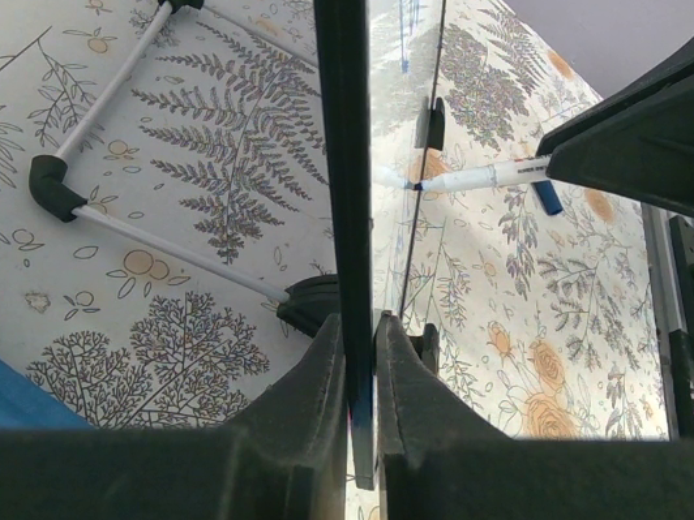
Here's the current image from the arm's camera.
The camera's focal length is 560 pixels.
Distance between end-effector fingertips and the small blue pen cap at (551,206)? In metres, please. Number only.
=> 0.318
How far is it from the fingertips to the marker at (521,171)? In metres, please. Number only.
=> 0.113
